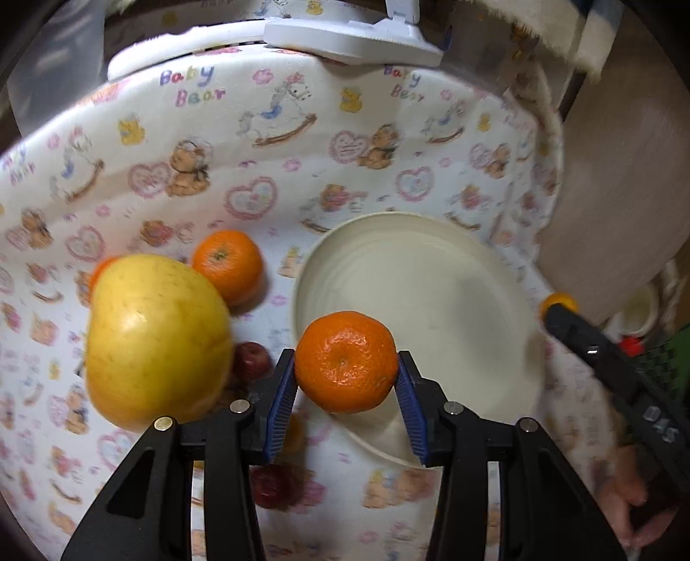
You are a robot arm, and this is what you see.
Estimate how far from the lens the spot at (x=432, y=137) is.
17.7 centimeters.
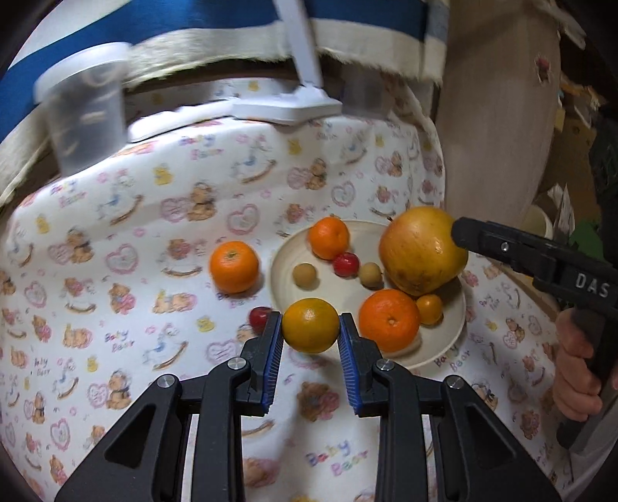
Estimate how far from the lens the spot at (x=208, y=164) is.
18.7 centimeters.
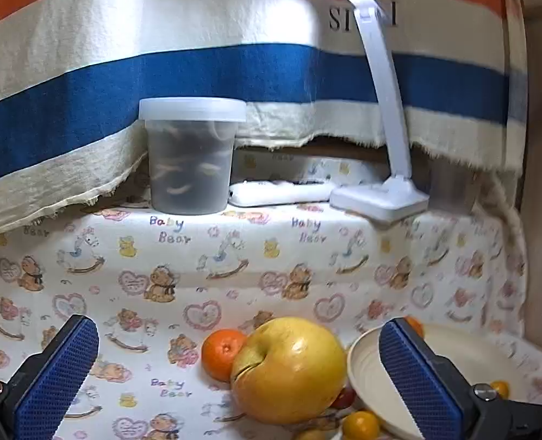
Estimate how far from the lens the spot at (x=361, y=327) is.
35.9 centimeters.
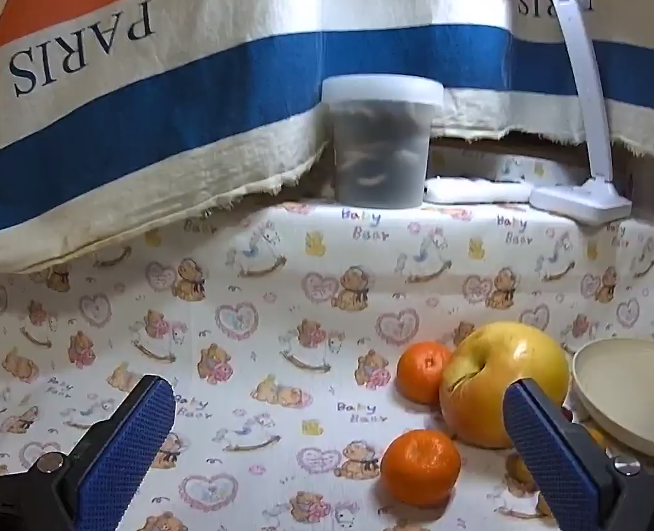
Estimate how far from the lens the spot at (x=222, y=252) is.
29.5 centimeters.
